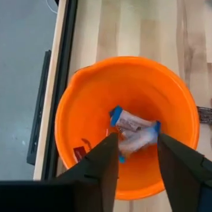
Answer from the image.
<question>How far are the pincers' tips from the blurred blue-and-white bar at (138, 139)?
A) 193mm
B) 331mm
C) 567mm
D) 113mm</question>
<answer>A</answer>
